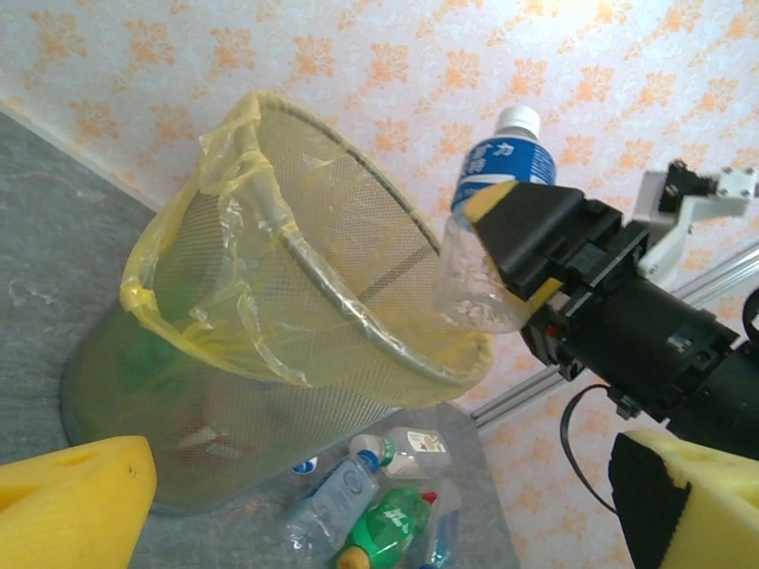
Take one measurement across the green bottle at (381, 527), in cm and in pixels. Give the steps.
Real size ≈ 5.8 cm
Endpoints: (364, 514), (406, 547)
Size in pixels = sqrt((406 - 364)^2 + (547 - 514)^2) = 53 px
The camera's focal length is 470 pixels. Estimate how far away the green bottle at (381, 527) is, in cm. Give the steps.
Depth = focal length * real size / size in pixels = 470 * 5.8 / 53 = 51.4 cm
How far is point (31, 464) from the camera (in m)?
0.080
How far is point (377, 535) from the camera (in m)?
0.500
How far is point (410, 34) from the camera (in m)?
0.563
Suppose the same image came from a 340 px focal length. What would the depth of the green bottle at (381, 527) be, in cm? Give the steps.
Depth = focal length * real size / size in pixels = 340 * 5.8 / 53 = 37.2 cm
